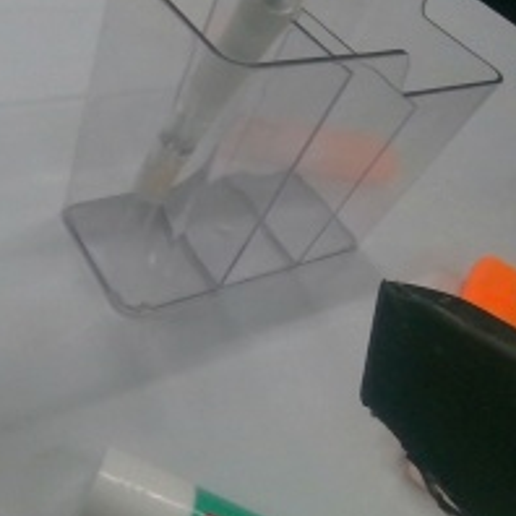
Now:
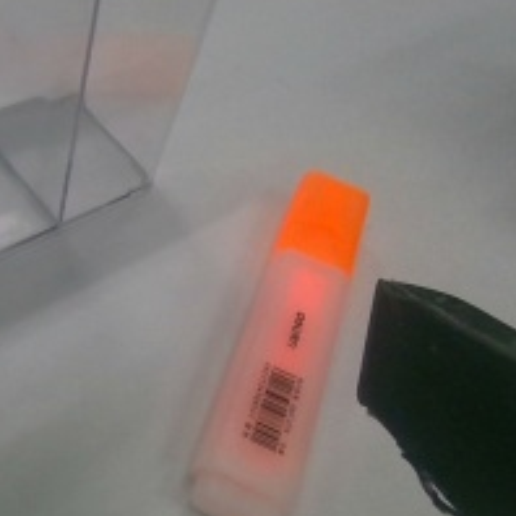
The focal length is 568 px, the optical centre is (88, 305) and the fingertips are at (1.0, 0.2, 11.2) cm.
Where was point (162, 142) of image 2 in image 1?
[375, 217]
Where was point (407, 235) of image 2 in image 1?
out of view
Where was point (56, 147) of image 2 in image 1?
[295, 211]
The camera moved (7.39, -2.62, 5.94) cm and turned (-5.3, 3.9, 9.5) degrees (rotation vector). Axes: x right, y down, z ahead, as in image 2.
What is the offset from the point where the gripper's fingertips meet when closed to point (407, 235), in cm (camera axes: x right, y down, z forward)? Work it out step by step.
Match in image 1: out of view, so can't triangulate
Depth by eye ≈ 20.4 cm
Right of the camera = (x − centre x) × depth ÷ focal length = (407 − 88) × 20.4 ÷ 568 = 11.5 cm
Down from the camera = (y − centre y) × depth ÷ focal length = (235 − 305) × 20.4 ÷ 568 = -2.5 cm
From the fingertips = (right, down, depth) − fingertips = (11.5, -2.5, 20.4) − (1.0, 0.2, 11.2) = (10.5, -2.7, 9.2) cm
Between the fingers? no
